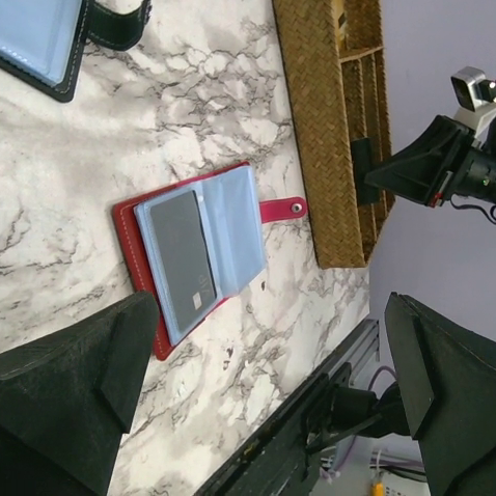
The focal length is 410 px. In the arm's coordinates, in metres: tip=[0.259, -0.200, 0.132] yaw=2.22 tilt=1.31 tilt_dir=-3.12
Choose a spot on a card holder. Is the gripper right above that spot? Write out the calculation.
Card holder: at (32, 38)
Going straight down, the gripper lands at: (51, 293)
Error right in the picture ~ -0.019 m
Error up in the picture ~ 0.115 m
Picture right, in the arm's axes = (cos(yaw), sin(yaw)) = (cos(2.22), sin(2.22)) = (-0.605, 0.797)
Picture up, in the arm's axes = (-sin(yaw), cos(yaw)) = (-0.797, -0.605)
Move = error right * picture right + error up * picture up = -0.019 * (-0.605, 0.797) + 0.115 * (-0.797, -0.605) = (-0.080, -0.085) m
Target = tip + move = (0.259, -0.200) + (-0.080, -0.085) = (0.179, -0.285) m
Length of the move = sqrt((-0.080)**2 + (-0.085)**2) = 0.117 m
Lined up (within 0.02 m)? 0.117 >= 0.02, so no
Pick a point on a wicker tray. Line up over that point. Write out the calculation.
Wicker tray: at (337, 88)
Going straight down, the gripper lands at: (51, 293)
Error right in the picture ~ 0.267 m
Error up in the picture ~ 0.194 m
Picture right, in the arm's axes = (cos(yaw), sin(yaw)) = (cos(2.22), sin(2.22)) = (-0.605, 0.797)
Picture up, in the arm's axes = (-sin(yaw), cos(yaw)) = (-0.797, -0.605)
Move = error right * picture right + error up * picture up = 0.267 * (-0.605, 0.797) + 0.194 * (-0.797, -0.605) = (-0.316, 0.095) m
Target = tip + move = (0.259, -0.200) + (-0.316, 0.095) = (-0.057, -0.105) m
Length of the move = sqrt((-0.316)**2 + 0.095**2) = 0.330 m
Lined up already (within 0.02 m)? 0.330 >= 0.02, so no
